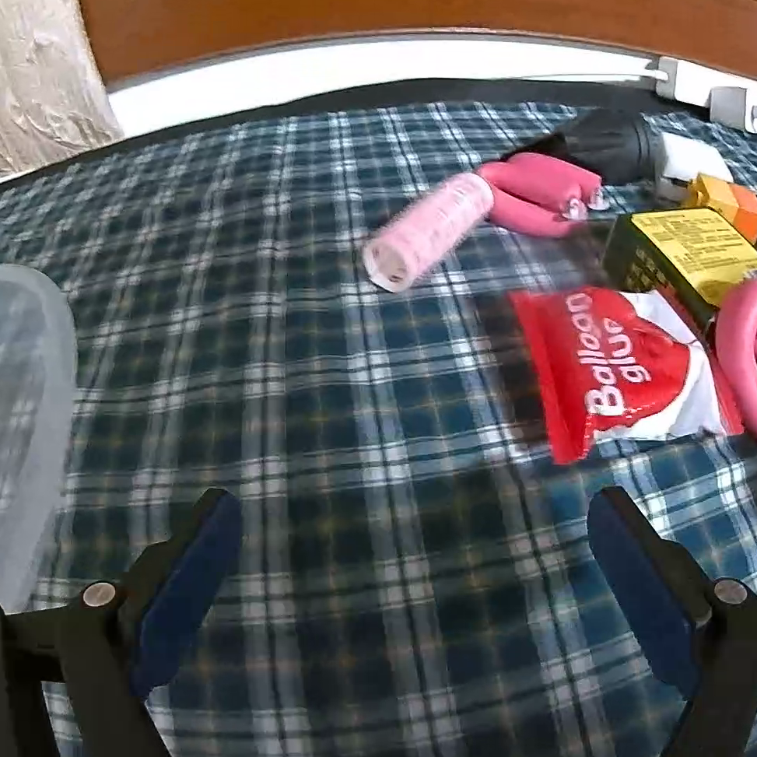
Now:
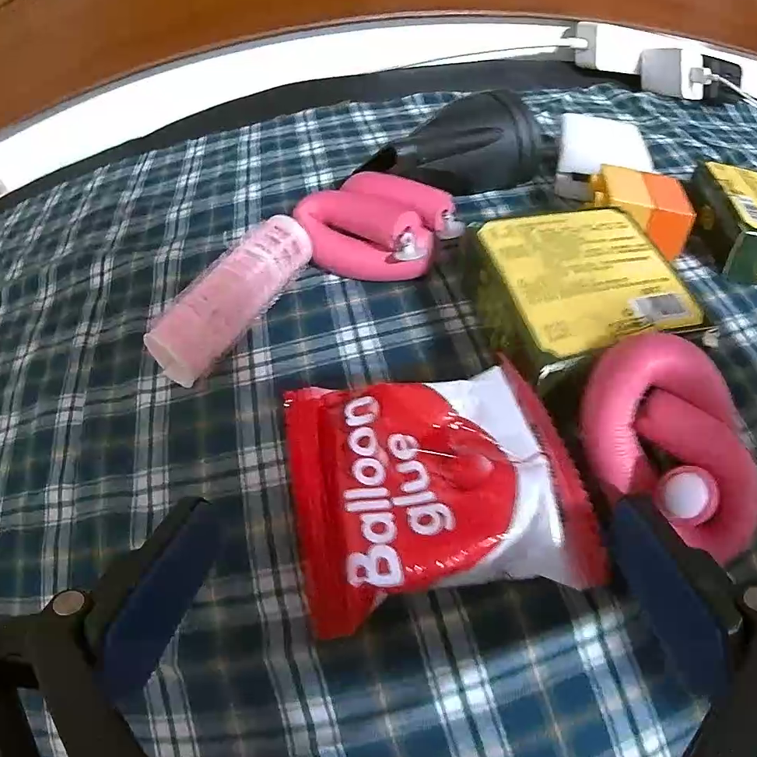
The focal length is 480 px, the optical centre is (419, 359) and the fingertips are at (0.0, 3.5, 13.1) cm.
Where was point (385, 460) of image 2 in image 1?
[599, 335]
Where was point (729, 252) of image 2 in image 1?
out of view
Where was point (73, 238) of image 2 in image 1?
[231, 176]
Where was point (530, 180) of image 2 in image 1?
[638, 181]
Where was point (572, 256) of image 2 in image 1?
[698, 241]
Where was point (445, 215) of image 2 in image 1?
[596, 191]
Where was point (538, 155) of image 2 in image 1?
[651, 161]
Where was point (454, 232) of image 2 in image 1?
[600, 206]
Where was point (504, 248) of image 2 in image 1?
[654, 233]
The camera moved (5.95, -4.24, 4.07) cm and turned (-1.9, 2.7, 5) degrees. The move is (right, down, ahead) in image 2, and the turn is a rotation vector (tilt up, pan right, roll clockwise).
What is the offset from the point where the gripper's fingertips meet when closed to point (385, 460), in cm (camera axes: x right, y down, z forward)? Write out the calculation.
Same point in image 1: (599, 335)
Lens distortion: small
Without the rotation = (599, 335) rotated by (1.9, -2.7, -5) degrees = (571, 305)
Parallax in x = 571 - 385 = 186 px
Pixels from centre = 571 - 419 = 152 px
Depth = (focal length × move right - pixels from centre × move ahead) / parallax = (480 × 5.95 - 152 × 4.07) / 186 = (2856 - 618.64) / 186 = 2237.36 / 186 = 12.0 cm
Right of the camera = (x - centre x) × depth / focal length = (385 - 419) × 12.0 / 480 = -0.8 cm
Down from the camera = (y - centre y) × depth / focal length = (460 - 359) × 12.0 / 480 = 2.5 cm
Offset = (right, down, depth) - fingertips = (-0.8, 2.5, 12.0) - (0.0, 3.5, 13.1) = (-0.8, -1.0, -1.1) cm
Between the fingers? maybe
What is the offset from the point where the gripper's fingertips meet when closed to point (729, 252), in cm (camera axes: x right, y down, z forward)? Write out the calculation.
Same point in image 1: out of view, so can't triangulate
Depth by eye ≈ 18.4 cm
Right of the camera ≈ 14.3 cm
Down from the camera ≈ -4.9 cm
Offset = (right, down, depth) - fingertips = (14.3, -4.9, 18.4) - (0.0, 3.5, 13.1) = (14.3, -8.4, 5.3) cm
Between the fingers? no
